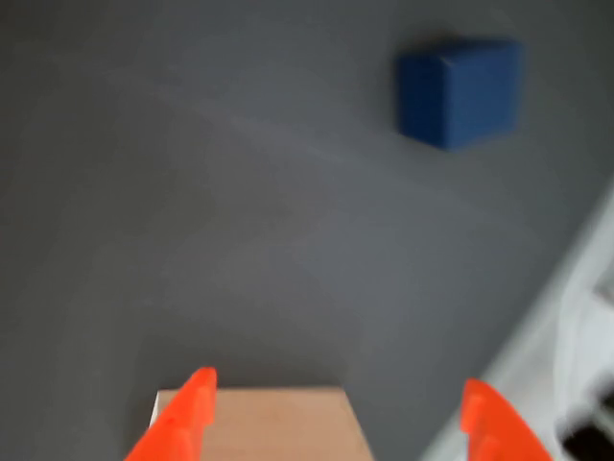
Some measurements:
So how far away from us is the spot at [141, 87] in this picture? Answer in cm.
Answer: 17.3 cm
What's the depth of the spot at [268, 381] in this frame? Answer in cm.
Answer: 26.6 cm
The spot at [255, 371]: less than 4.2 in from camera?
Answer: No
